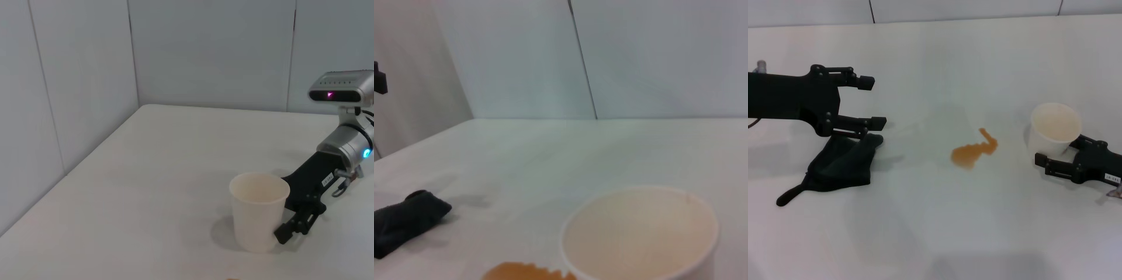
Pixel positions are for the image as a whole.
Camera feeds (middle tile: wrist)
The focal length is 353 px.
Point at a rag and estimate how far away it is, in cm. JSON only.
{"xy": [405, 219], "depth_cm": 37.2}
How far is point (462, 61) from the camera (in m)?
0.800
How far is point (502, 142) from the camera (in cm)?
62.9
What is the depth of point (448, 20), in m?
0.768
